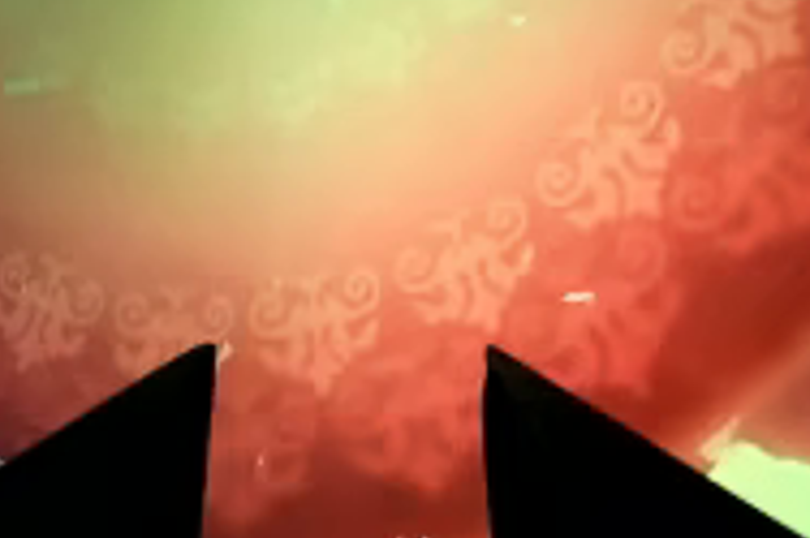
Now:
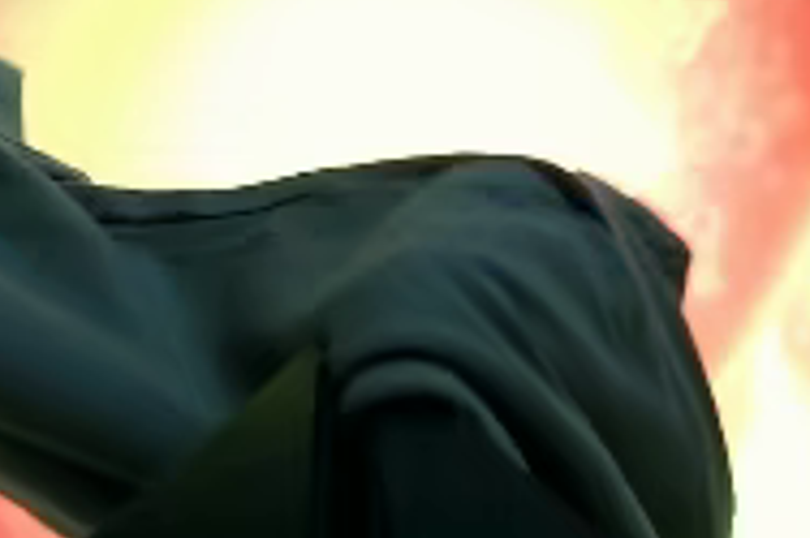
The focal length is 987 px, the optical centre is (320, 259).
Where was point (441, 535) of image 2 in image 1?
on the gripper
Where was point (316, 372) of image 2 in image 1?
on the gripper
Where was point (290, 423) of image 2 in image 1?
on the gripper
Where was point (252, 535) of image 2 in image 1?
on the gripper
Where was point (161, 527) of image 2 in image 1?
on the gripper
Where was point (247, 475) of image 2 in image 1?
on the gripper
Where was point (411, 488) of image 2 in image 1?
on the gripper
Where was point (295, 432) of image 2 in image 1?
on the gripper
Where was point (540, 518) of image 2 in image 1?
on the gripper
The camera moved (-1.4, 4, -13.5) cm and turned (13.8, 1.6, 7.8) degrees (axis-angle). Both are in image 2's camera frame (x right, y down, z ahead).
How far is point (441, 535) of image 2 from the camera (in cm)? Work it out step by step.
Same point in image 1: it moves with the camera, so can't triangulate
Depth by eye ≈ 10.5 cm
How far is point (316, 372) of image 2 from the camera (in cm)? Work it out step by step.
Same point in image 1: it moves with the camera, so can't triangulate
Depth by eye ≈ 15.2 cm
